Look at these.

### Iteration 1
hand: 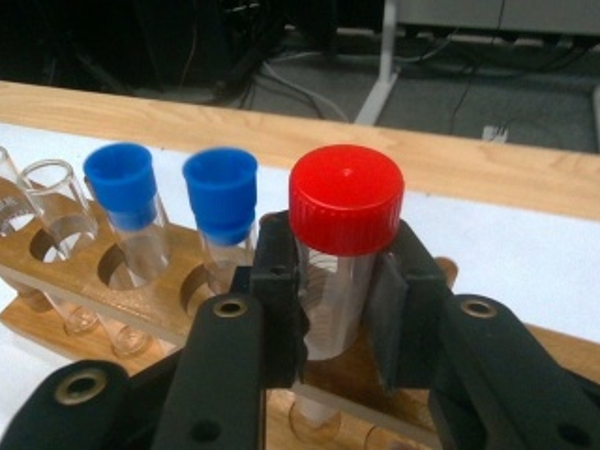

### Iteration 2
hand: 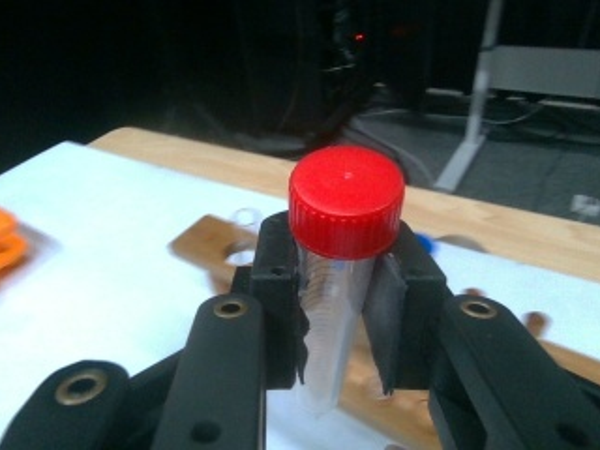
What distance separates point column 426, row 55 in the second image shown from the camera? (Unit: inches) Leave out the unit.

58.9

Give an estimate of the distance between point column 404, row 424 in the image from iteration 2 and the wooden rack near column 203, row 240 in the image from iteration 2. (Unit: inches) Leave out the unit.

6.0

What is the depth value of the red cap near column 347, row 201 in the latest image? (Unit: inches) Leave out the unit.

2.6

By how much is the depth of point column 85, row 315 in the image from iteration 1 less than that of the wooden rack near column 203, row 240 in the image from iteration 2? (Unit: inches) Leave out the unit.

2.2

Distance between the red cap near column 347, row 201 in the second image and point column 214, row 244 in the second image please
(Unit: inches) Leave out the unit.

7.2

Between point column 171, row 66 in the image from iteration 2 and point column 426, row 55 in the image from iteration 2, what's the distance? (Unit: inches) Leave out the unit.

37.0

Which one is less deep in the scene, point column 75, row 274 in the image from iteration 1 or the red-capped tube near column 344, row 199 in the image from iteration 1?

red-capped tube near column 344, row 199 in the image from iteration 1

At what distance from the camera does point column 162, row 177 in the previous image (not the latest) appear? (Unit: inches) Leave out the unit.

11.5

